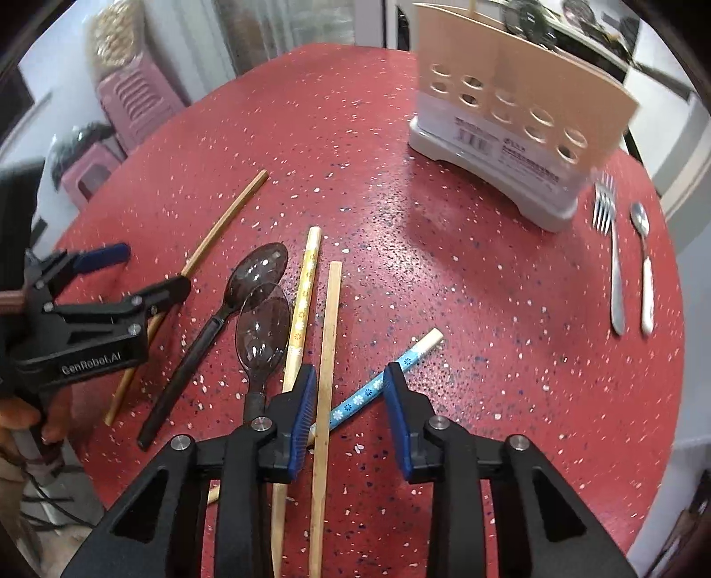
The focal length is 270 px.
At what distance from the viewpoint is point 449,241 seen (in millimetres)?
166

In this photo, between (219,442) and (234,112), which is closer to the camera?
(219,442)

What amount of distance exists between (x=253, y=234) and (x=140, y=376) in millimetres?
131

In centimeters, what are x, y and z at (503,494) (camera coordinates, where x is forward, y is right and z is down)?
(5.1, 4.2, 5.2)

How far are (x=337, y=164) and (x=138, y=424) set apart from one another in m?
0.247

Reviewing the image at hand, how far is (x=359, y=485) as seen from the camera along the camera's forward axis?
4.54 inches

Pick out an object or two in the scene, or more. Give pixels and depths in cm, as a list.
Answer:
- plain wooden chopstick (328, 351): 13.4 cm
- perforated beige holder (511, 120): 12.0 cm

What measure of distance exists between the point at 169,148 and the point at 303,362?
335mm

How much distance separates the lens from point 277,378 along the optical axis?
0.139 metres

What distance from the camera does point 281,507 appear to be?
108 millimetres

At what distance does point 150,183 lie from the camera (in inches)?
9.05

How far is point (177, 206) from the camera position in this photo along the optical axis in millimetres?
204

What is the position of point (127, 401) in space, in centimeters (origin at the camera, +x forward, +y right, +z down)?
(13.7, -15.6, 6.9)

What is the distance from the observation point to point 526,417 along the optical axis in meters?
0.119

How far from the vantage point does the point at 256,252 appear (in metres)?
0.170

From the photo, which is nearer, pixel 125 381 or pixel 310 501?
pixel 310 501

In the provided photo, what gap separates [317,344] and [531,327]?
129mm

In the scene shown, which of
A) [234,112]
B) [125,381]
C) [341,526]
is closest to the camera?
[341,526]
